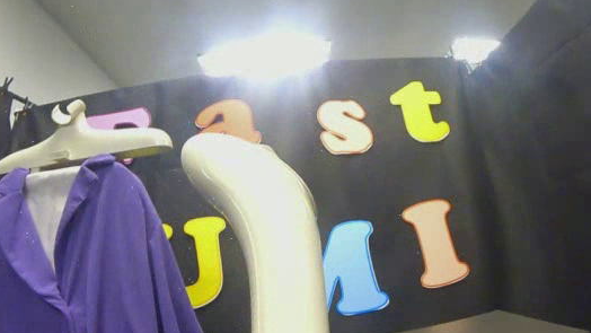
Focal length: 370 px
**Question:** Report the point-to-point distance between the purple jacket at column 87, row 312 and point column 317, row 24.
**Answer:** ~310.5 centimeters

